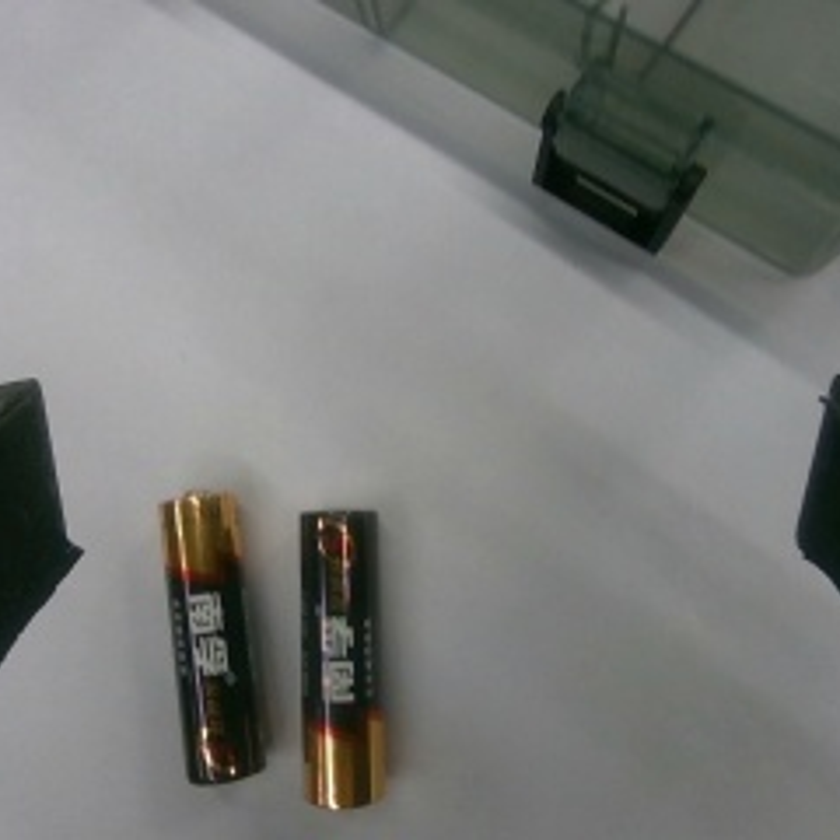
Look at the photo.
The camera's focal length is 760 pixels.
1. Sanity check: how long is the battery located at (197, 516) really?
Roughly 5.0 cm.
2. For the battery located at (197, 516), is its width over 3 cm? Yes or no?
no
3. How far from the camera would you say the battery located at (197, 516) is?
Its depth is about 13.7 cm.
